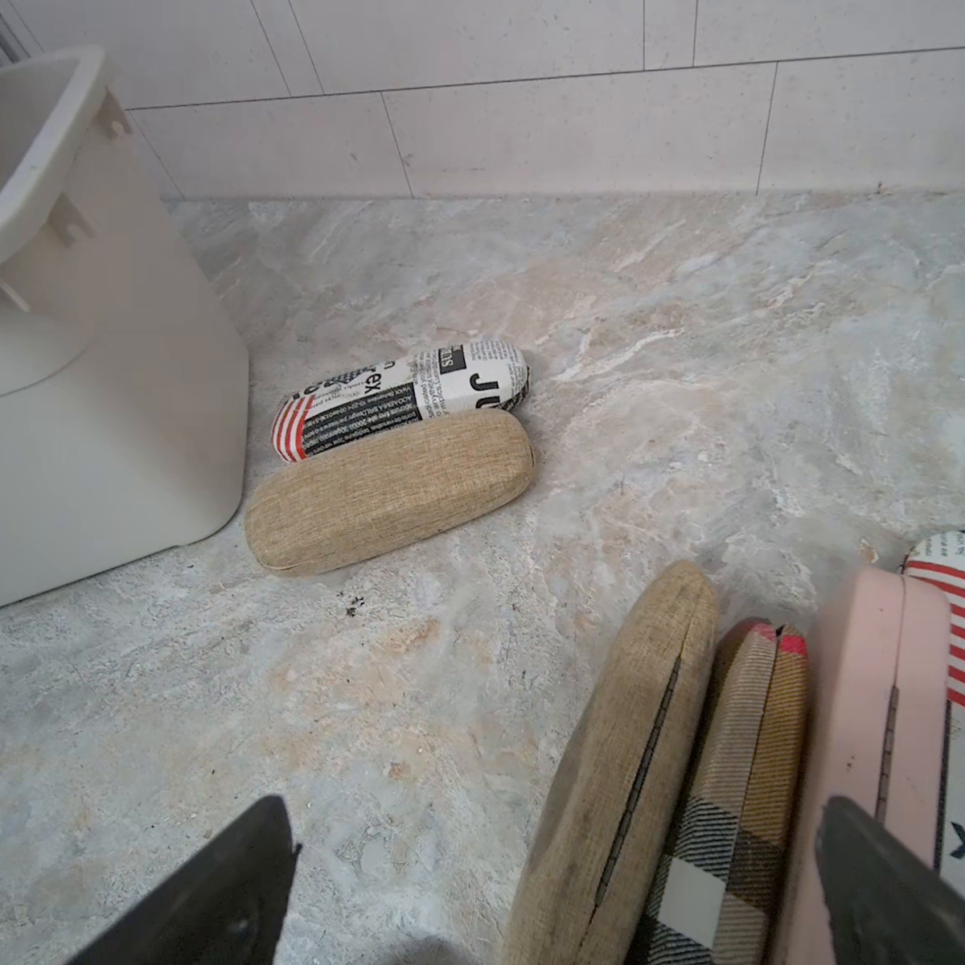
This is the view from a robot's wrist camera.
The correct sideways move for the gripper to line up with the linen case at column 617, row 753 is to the right.
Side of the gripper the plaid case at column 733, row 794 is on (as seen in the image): right
